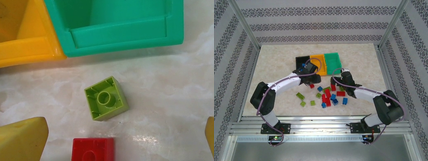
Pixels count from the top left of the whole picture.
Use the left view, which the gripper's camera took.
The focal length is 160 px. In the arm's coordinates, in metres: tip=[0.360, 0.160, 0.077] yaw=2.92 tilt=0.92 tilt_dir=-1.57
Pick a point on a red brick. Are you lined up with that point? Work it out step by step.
Red brick: pixel (93, 149)
Spot straight below the gripper: (146, 130)
Error right in the image: about -0.044 m
Error up in the image: about -0.016 m
Image right, in the arm's axes = (cos(yaw), sin(yaw)) = (cos(2.92), sin(2.92)) = (-0.976, 0.220)
Image up, in the arm's axes = (-sin(yaw), cos(yaw)) = (-0.220, -0.976)
Move = error right * image right + error up * image up = -0.044 * (-0.976, 0.220) + (-0.016) * (-0.220, -0.976) = (0.046, 0.006) m
New position = tip + move = (0.360, 0.160) + (0.046, 0.006) = (0.406, 0.166) m
Distance to move = sqrt(0.046^2 + 0.006^2) = 0.046 m
Lined up (within 0.02 m)? 0.046 >= 0.02, so no
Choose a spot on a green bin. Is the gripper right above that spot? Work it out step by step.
Green bin: pixel (118, 42)
Spot straight below the gripper: (146, 130)
Error right in the image: about -0.016 m
Error up in the image: about 0.077 m
Image right, in the arm's axes = (cos(yaw), sin(yaw)) = (cos(2.92), sin(2.92)) = (-0.976, 0.220)
Image up, in the arm's axes = (-sin(yaw), cos(yaw)) = (-0.220, -0.976)
Move = error right * image right + error up * image up = -0.016 * (-0.976, 0.220) + 0.077 * (-0.220, -0.976) = (-0.001, -0.079) m
New position = tip + move = (0.360, 0.160) + (-0.001, -0.079) = (0.359, 0.081) m
Distance to move = sqrt((-0.001)^2 + (-0.079)^2) = 0.079 m
Lined up (within 0.02 m)? 0.079 >= 0.02, so no
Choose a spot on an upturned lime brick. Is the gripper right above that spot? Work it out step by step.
Upturned lime brick: pixel (106, 98)
Spot straight below the gripper: (146, 130)
Error right in the image: about -0.038 m
Error up in the image: about 0.030 m
Image right, in the arm's axes = (cos(yaw), sin(yaw)) = (cos(2.92), sin(2.92)) = (-0.976, 0.220)
Image up, in the arm's axes = (-sin(yaw), cos(yaw)) = (-0.220, -0.976)
Move = error right * image right + error up * image up = -0.038 * (-0.976, 0.220) + 0.030 * (-0.220, -0.976) = (0.030, -0.038) m
New position = tip + move = (0.360, 0.160) + (0.030, -0.038) = (0.390, 0.122) m
Distance to move = sqrt(0.030^2 + (-0.038)^2) = 0.048 m
Lined up (within 0.02 m)? 0.048 >= 0.02, so no
